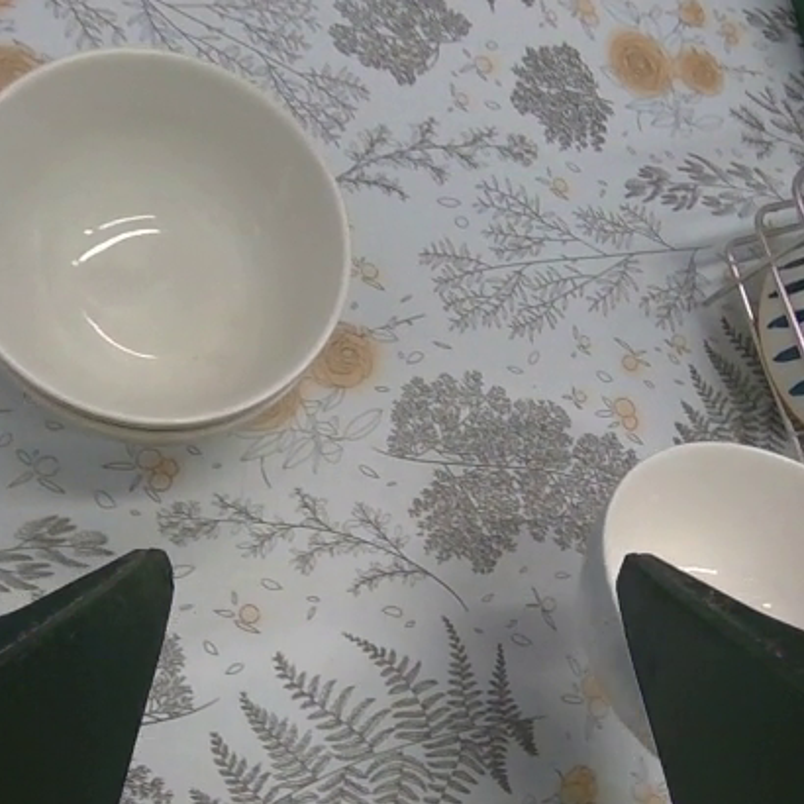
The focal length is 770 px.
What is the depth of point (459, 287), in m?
0.36
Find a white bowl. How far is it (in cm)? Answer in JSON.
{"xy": [148, 240], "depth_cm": 26.6}
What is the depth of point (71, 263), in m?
0.25
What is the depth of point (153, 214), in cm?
26.3
